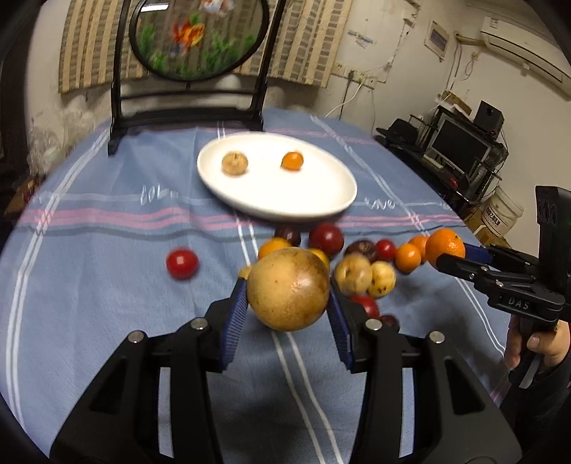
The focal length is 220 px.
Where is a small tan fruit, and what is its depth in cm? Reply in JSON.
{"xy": [235, 163], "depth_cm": 31.6}
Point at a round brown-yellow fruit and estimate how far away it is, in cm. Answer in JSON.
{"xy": [288, 290], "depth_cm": 10.4}
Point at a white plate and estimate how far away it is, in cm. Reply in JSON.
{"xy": [314, 199], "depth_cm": 33.4}
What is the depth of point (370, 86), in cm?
111.8
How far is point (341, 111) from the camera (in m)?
1.180
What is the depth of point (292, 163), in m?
0.369
